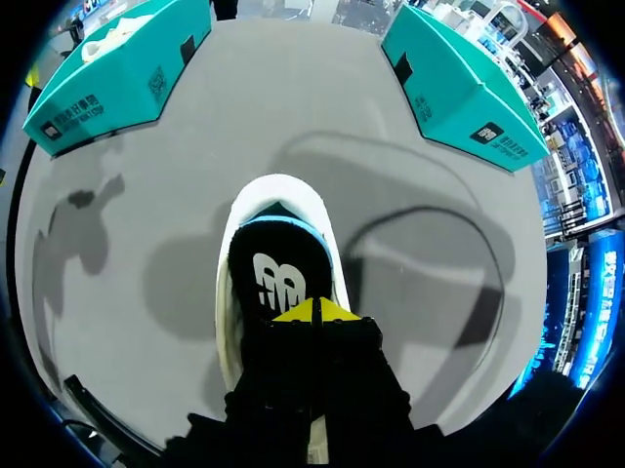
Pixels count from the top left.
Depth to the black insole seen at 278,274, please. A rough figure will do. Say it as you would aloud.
eleven centimetres
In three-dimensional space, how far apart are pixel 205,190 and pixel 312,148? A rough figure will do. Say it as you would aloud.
thirteen centimetres
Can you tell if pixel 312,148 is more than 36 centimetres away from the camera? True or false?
false
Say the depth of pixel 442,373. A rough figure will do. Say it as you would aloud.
twenty centimetres
